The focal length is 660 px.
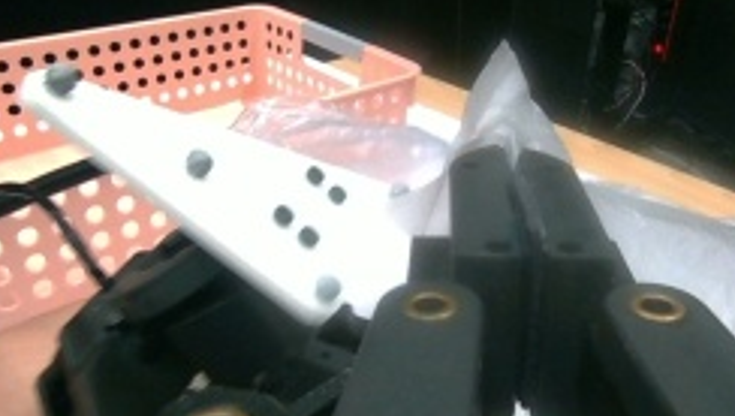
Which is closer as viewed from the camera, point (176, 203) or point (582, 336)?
point (582, 336)

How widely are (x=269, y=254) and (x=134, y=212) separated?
9.48 inches

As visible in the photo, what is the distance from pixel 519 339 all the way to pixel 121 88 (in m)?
0.505

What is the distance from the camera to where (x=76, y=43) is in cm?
49.4

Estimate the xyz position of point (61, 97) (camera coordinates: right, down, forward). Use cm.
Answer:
(-5.6, -2.0, 12.8)

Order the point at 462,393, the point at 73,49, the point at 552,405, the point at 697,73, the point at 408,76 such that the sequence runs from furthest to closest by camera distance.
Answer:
the point at 697,73
the point at 73,49
the point at 408,76
the point at 552,405
the point at 462,393

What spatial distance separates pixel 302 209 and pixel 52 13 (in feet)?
3.170

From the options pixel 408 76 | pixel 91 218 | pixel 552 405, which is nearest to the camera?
pixel 552 405

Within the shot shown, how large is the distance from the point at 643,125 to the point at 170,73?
1768 mm

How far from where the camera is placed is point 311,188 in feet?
0.511

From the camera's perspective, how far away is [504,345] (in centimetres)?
8.1

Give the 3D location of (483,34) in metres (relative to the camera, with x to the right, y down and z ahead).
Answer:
(0.291, -0.433, 1.599)

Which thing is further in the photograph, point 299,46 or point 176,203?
point 299,46

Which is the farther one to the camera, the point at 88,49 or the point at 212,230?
the point at 88,49

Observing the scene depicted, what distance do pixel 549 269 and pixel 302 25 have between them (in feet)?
1.575

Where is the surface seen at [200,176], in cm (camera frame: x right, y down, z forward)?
(-3.3, -0.7, 13.8)

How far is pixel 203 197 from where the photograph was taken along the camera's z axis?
0.135m

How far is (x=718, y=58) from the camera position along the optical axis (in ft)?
5.820

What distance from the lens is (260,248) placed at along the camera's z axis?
13.4 cm

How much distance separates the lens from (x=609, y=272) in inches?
3.01

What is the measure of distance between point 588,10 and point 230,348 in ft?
5.576

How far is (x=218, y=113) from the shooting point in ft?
1.877

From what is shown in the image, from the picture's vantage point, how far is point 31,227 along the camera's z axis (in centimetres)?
32.2
